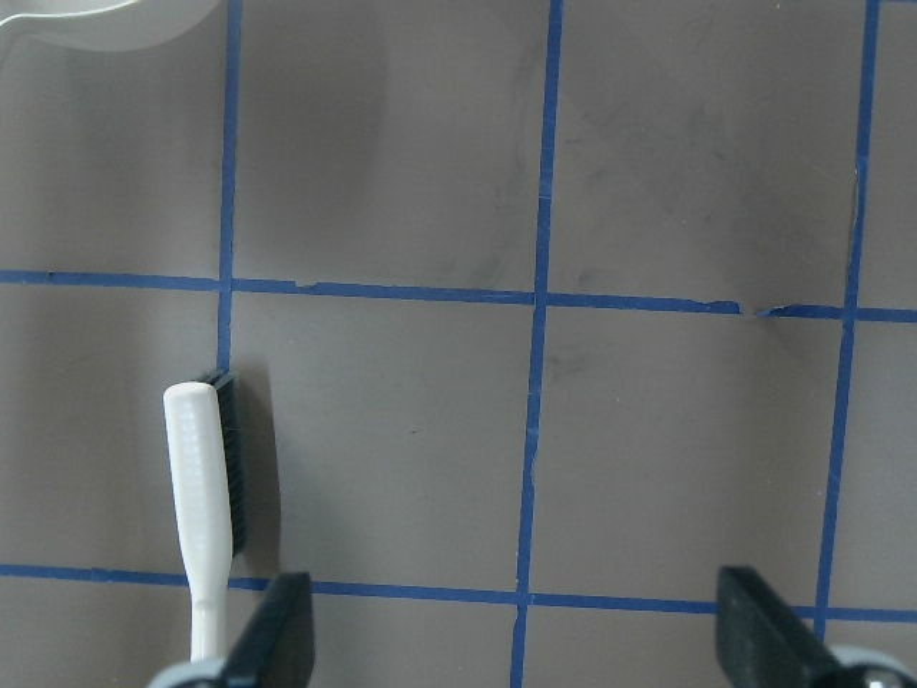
The off-center distance of the white brush @ [192, 409] from the gripper centerline is 20.2 centimetres left.
Measured along the approach axis, the fingertips are short of the white brush @ [192, 409] by 30.5 centimetres.
